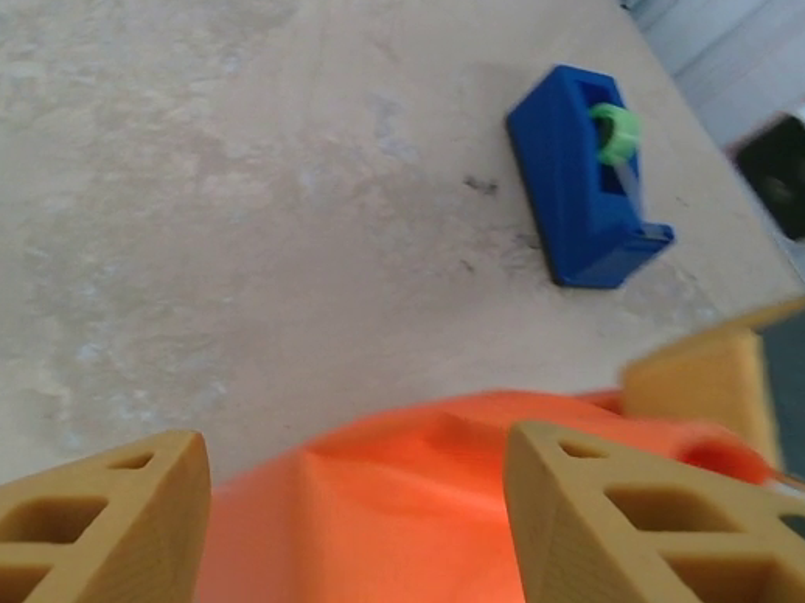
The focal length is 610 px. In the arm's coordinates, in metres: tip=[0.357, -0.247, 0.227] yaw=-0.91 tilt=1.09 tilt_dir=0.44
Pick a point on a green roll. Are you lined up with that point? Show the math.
Green roll: pixel (617, 125)
Spot straight below the gripper: (154, 562)
Gap right in the image ≈ 0.250 m
Gap up in the image ≈ 0.269 m
Image right, in the arm's axes = (cos(yaw), sin(yaw)) = (cos(-0.91), sin(-0.91)) = (0.614, -0.790)
Image up, in the arm's axes = (-sin(yaw), cos(yaw)) = (0.790, 0.614)
Move = gap right · image right + gap up · image up = 0.250 · (0.614, -0.790) + 0.269 · (0.790, 0.614) = (0.366, -0.032) m
New position = tip + move = (0.357, -0.247) + (0.366, -0.032) = (0.723, -0.279) m
Length of the move = √(0.366² + (-0.032)²) = 0.367 m
Lined up (within 0.02 m)? 0.367 ≥ 0.02, so no
